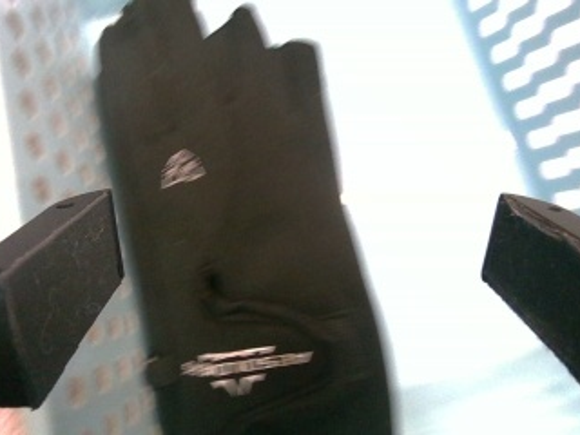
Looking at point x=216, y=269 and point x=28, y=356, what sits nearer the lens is point x=28, y=356.
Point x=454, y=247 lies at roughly 188 mm from the camera.
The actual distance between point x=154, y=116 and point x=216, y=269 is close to 68 mm.
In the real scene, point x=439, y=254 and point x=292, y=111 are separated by 95 mm, point to point.
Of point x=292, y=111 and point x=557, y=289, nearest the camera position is point x=557, y=289.
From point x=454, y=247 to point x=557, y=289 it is 121 mm.
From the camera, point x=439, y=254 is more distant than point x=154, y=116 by 27 mm.
